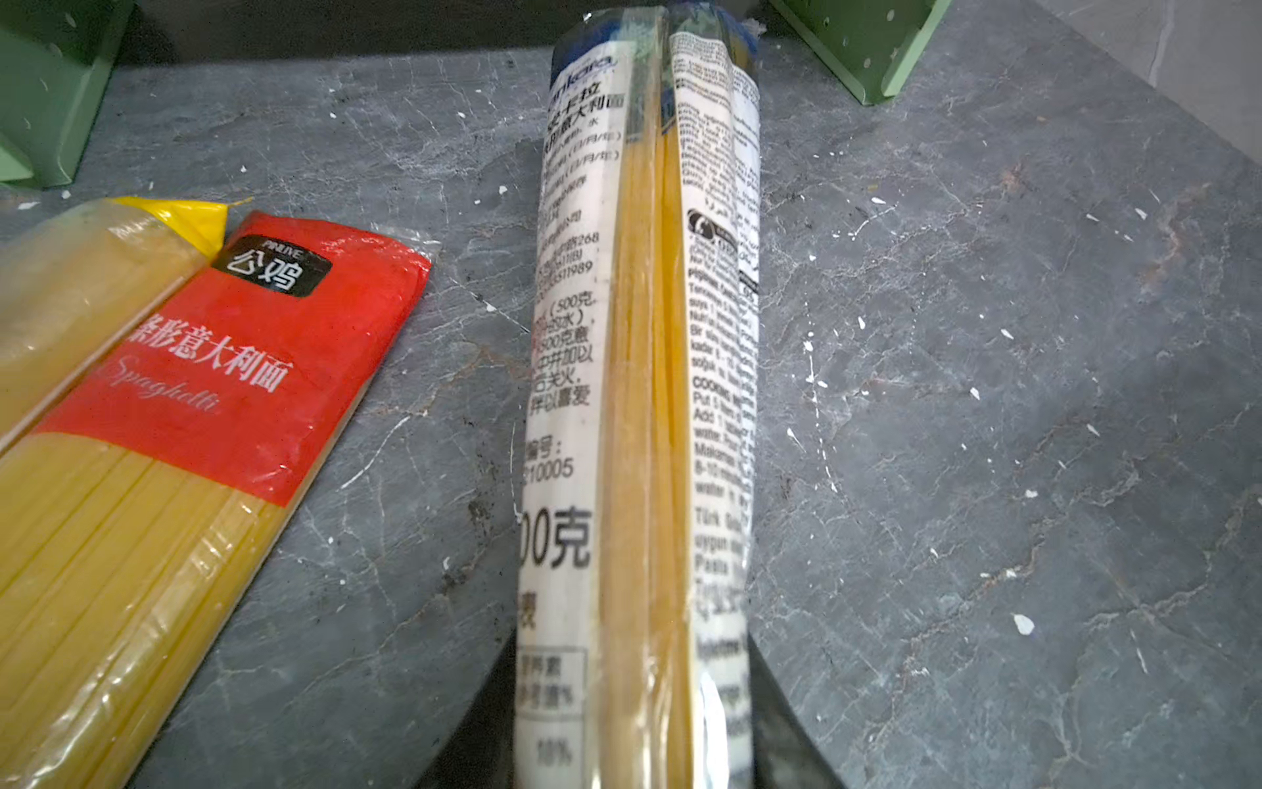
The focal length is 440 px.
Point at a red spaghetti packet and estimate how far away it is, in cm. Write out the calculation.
Pixel: (230, 384)
Edges: (166, 462), (318, 220)
Size in pixels = sqrt((318 - 166)**2 + (462 - 220)**2) = 286 px
Actual size ~ 10.0 cm
Depth = focal length * actual size / size in pixels = 440 * 10.0 / 286 = 15.4 cm
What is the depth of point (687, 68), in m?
0.12
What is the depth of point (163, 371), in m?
0.15
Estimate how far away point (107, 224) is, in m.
0.15
